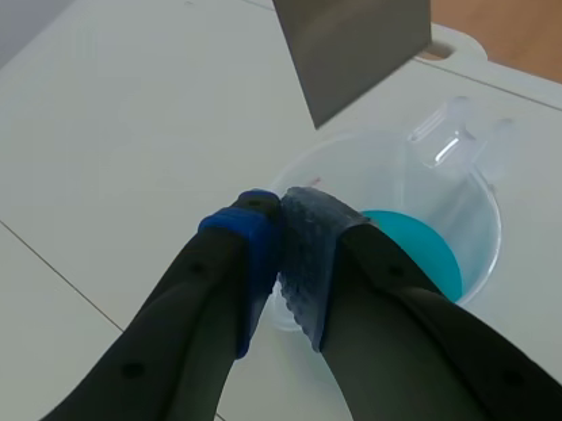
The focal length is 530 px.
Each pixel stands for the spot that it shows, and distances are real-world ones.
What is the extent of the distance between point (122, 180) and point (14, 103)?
145 mm

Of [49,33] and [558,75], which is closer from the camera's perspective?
[49,33]

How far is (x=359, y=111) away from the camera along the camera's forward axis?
1.151 ft

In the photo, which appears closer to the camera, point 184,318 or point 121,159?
point 184,318

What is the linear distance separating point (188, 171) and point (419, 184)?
0.162 m

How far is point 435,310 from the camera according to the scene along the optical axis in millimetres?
72

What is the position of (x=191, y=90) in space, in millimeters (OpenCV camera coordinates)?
(-67, -90, 392)

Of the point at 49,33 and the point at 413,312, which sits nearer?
the point at 413,312

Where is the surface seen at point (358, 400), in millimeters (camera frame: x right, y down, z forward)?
(12, 31, 89)

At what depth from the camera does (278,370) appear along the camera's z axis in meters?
0.278

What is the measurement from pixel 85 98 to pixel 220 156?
13.7cm

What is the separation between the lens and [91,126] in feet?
1.290

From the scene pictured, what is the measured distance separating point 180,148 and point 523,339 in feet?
0.771

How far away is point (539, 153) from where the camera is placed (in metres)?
0.312

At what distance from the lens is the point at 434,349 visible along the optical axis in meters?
0.066

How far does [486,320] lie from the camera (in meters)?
0.272

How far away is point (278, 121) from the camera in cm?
36.1

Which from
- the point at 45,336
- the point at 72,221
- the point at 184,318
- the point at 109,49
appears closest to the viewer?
the point at 184,318

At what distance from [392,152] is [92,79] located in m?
0.280

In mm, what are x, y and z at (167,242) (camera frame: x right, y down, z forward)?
(-71, 20, 330)

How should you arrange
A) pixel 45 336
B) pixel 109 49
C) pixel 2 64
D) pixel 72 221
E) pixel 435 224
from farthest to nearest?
pixel 2 64 > pixel 109 49 > pixel 72 221 > pixel 45 336 > pixel 435 224

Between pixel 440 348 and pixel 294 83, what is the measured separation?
12.91 inches

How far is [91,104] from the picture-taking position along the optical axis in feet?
1.328
